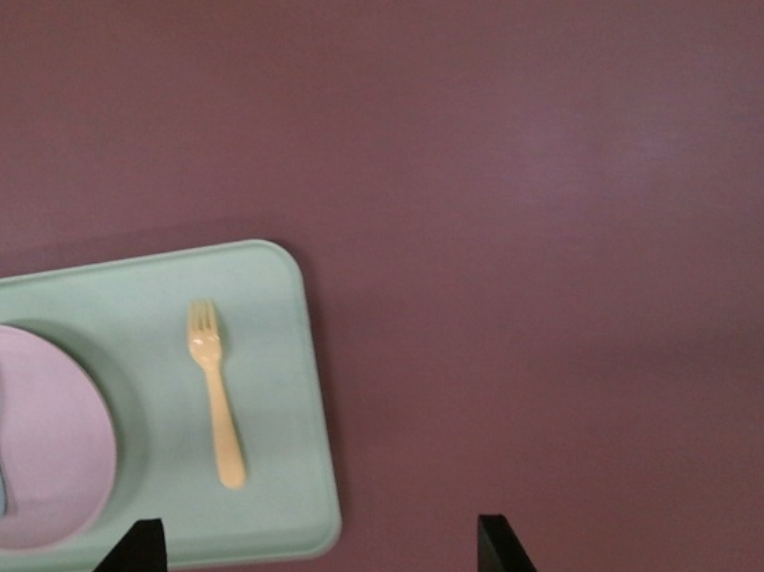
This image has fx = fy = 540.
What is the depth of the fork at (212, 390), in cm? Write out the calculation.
True span ≈ 15.7 cm
Opposite edges: (196, 301), (231, 488)
Span in the image = √((231 − 196)² + (488 − 301)²) = 190 px
Depth = focal length × true span / span in the image = 540 × 15.7 / 190 = 44.6 cm
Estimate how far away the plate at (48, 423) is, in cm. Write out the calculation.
True span ≈ 18.8 cm
Opposite edges: (14, 328), (14, 550)
Span in the image = 550 − 328 = 222 px
Depth = focal length × true span / span in the image = 540 × 18.8 / 222 = 45.7 cm
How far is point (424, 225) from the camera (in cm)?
39.7
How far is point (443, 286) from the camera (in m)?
0.405
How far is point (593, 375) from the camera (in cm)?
40.9
